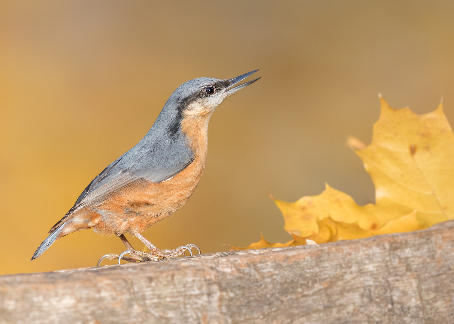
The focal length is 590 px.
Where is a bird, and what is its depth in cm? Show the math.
Position in the image: (151, 173)
Endpoints: (35, 258), (256, 70)
Size in the image = √((256 - 35)² + (258 - 70)²) = 290 px
Physical size ≈ 13.5 cm
Depth = focal length × physical size / size in the image = 590 × 13.5 / 290 = 27.5 cm
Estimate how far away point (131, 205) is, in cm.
26.4
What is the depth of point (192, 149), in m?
0.28
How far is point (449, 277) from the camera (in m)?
0.21
